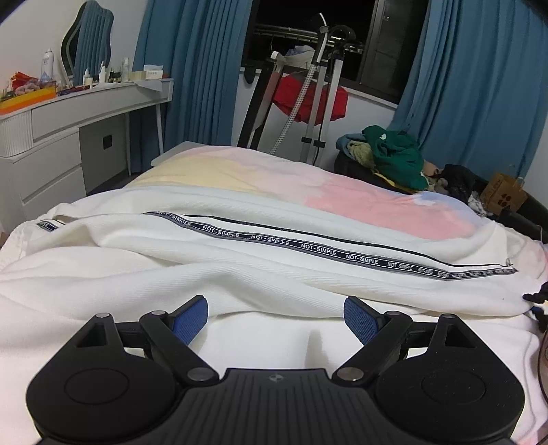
### Which of these is closer to the viewer: the spot at column 107, row 210 or the spot at column 136, row 118?
[A] the spot at column 107, row 210
[B] the spot at column 136, row 118
[A] the spot at column 107, row 210

### Which lies at a shorter distance from the camera: the spot at column 258, row 161 or the spot at column 133, row 68?
[A] the spot at column 258, row 161
[B] the spot at column 133, row 68
[A] the spot at column 258, row 161

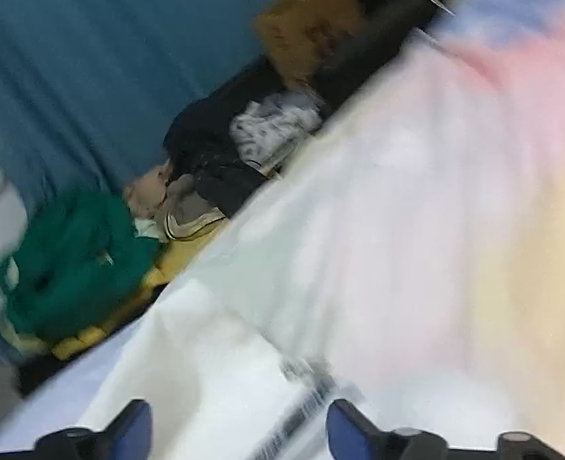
### Which of these is closer to the viewer: the spot at column 322, row 195 or the spot at column 250, row 118?
[A] the spot at column 322, row 195
[B] the spot at column 250, row 118
[A] the spot at column 322, row 195

### Which lies at a shorter distance from the camera: the spot at column 551, row 394 or the spot at column 493, row 9?
[A] the spot at column 493, row 9
[B] the spot at column 551, row 394
[B] the spot at column 551, row 394

